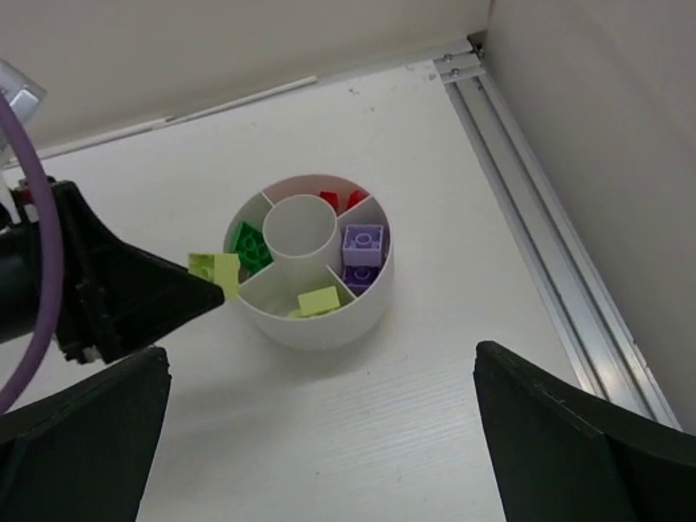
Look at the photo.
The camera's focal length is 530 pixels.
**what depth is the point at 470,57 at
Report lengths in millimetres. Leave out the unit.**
709

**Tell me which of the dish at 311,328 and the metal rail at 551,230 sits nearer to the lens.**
dish

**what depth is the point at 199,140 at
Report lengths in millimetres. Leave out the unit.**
664

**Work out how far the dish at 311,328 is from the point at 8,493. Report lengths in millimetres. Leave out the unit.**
352

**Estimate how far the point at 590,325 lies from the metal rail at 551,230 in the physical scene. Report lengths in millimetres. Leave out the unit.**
114

